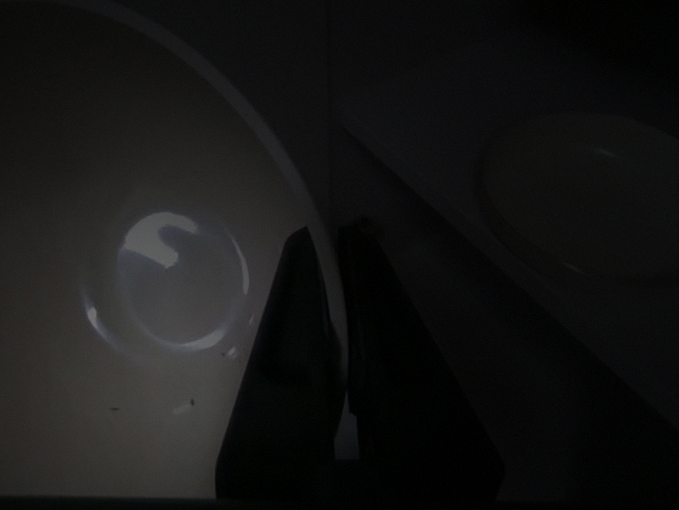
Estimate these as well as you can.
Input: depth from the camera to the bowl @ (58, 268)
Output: Approx. 15.5 cm
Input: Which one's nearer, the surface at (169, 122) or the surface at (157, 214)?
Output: The surface at (169, 122)
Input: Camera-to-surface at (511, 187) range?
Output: Approx. 31.7 cm
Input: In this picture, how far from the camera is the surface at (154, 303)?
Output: Approx. 16.0 cm
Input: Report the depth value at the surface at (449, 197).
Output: Approx. 32.3 cm
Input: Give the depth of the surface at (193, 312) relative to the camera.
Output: Approx. 15.7 cm
